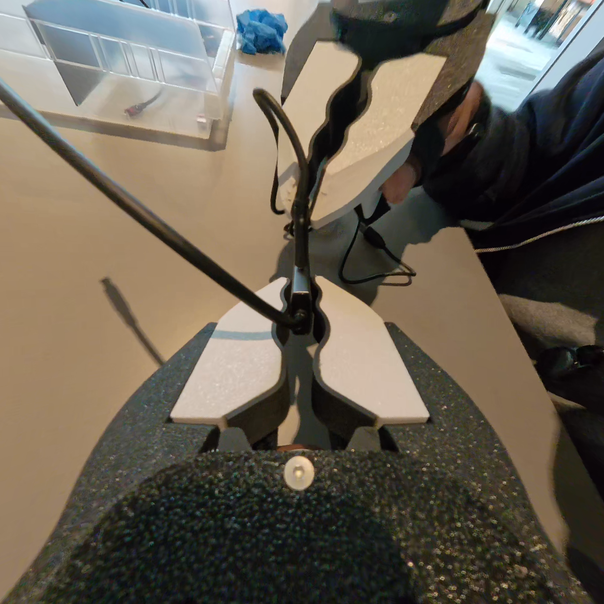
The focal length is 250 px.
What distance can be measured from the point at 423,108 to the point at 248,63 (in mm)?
508

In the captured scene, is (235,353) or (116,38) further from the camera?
(116,38)

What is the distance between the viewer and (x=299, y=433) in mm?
165

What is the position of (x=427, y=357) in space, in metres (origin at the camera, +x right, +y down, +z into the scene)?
(0.039, 0.017, 0.079)

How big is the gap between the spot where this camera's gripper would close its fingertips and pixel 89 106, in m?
0.327

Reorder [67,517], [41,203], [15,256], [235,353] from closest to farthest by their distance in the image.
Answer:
[67,517]
[235,353]
[15,256]
[41,203]

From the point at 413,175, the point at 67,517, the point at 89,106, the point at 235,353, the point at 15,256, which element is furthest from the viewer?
the point at 89,106

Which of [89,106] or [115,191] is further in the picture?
[89,106]

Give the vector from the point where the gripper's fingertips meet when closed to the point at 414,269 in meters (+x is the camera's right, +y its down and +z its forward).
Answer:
(0.117, -0.022, 0.121)

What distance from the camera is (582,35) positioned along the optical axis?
1.415 m

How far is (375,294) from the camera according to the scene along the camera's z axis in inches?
9.29

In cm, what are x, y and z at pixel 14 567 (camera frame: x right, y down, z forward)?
(-12.9, 12.0, 11.4)

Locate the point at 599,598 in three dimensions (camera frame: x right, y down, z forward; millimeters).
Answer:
(178, 177, 152)

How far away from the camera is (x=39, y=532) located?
0.121 meters

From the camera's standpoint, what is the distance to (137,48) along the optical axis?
23.0 centimetres

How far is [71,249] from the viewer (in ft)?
0.653

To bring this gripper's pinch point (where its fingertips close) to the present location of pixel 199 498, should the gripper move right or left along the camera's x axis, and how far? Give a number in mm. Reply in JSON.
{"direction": "left", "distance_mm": 18}

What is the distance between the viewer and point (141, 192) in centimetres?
24.4

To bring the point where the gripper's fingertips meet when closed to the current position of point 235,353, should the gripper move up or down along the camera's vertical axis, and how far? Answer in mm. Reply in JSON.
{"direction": "down", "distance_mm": 28}

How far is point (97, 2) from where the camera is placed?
20.3cm

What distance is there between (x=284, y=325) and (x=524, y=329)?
0.923 feet

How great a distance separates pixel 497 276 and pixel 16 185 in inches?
18.76

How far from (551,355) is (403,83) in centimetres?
25.6

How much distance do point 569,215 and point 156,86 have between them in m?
0.408

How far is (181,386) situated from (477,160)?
32.1 cm

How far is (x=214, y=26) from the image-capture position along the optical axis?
0.357 meters

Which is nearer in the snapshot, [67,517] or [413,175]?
[67,517]
